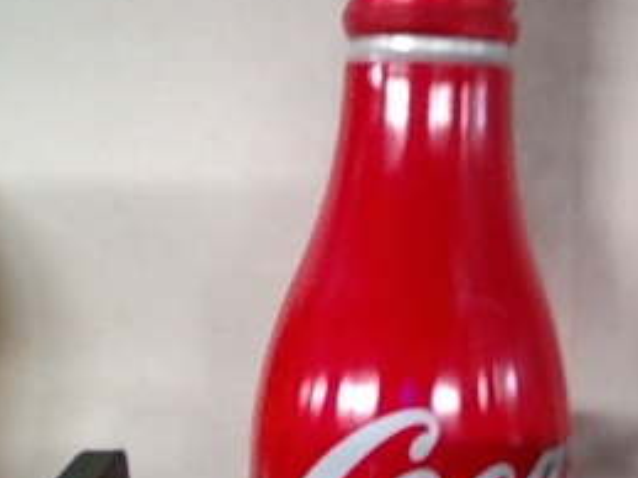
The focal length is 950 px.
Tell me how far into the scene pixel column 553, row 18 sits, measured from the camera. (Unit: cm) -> approx. 17.9 centimeters
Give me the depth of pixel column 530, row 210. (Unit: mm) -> approx. 184 millimeters
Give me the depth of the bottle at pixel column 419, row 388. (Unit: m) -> approx. 0.143 meters
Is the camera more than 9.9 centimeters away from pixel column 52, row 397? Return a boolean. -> true
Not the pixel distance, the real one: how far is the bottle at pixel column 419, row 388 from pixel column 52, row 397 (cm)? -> approx. 9.8 centimeters
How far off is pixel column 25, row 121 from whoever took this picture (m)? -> approx. 0.208 meters
